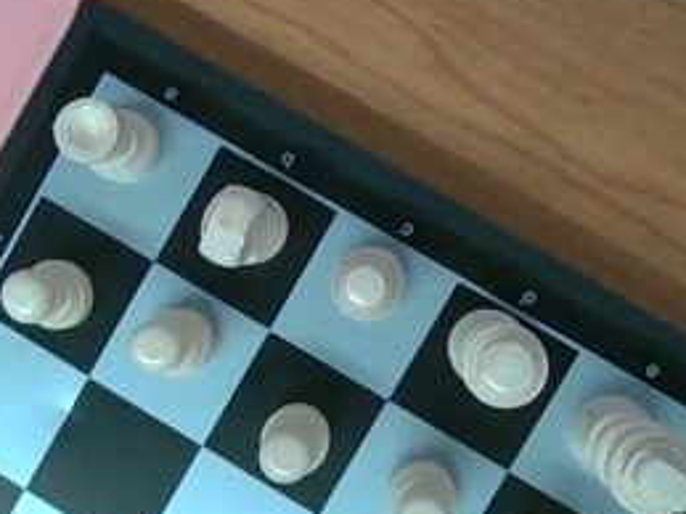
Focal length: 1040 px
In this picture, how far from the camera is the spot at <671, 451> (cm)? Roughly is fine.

The spot at <671, 451> has a depth from the camera of 19 cm.

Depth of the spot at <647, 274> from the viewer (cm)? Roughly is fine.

The depth of the spot at <647, 274> is 25 cm.

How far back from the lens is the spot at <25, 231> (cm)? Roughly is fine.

From the viewpoint of this photo, the spot at <25, 231> is 24 cm away.

